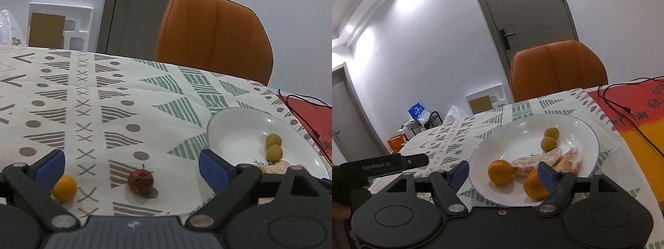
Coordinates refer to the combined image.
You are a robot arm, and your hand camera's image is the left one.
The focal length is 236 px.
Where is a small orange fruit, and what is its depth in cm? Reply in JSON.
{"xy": [64, 188], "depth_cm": 19.1}
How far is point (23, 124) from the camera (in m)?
0.261
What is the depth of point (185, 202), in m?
0.221
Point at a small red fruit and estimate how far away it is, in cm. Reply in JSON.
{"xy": [140, 181], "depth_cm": 21.7}
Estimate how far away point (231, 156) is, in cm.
28.9
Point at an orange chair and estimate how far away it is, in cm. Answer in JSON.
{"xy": [212, 34], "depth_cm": 75.0}
